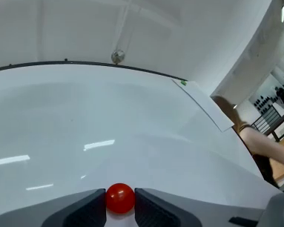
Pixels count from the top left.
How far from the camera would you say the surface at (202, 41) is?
2.110 m
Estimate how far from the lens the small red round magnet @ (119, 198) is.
0.089 m
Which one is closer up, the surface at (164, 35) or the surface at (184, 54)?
The surface at (164, 35)
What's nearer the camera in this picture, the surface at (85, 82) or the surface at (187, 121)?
The surface at (85, 82)
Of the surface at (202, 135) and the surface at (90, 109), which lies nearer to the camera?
The surface at (90, 109)
